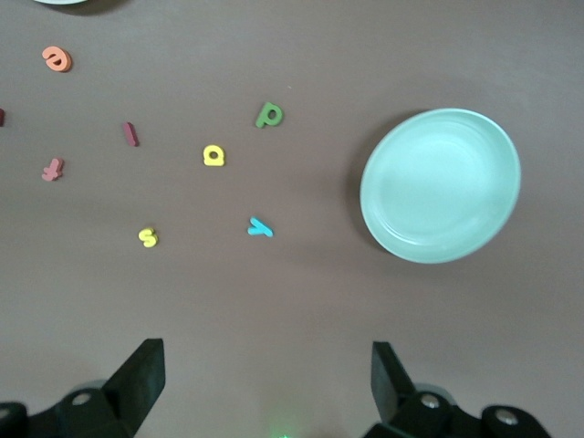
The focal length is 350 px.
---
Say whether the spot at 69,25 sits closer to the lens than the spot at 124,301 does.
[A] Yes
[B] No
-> A
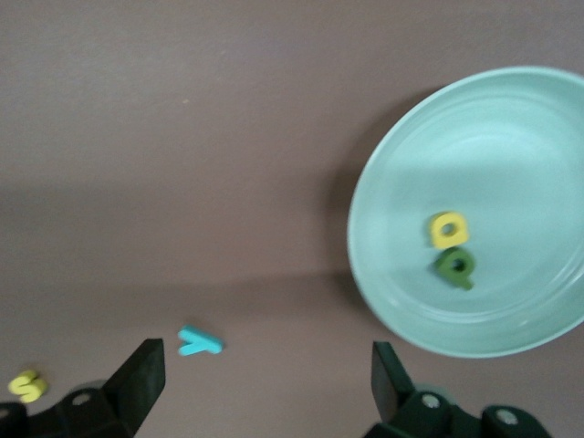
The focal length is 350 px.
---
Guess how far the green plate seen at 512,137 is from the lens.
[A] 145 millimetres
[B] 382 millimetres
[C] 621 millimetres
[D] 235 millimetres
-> D
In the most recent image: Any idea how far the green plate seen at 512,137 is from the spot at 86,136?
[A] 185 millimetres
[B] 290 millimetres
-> B
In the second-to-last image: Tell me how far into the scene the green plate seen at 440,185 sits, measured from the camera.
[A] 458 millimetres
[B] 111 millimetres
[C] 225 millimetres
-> A
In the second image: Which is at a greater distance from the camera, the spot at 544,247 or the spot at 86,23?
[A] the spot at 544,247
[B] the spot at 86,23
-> A
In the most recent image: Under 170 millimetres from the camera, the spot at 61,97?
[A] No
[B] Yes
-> A
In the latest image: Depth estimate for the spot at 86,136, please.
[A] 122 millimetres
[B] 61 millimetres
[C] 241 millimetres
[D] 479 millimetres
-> C
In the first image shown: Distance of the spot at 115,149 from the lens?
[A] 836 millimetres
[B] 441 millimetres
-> B
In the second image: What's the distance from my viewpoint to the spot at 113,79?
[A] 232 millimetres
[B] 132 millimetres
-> A
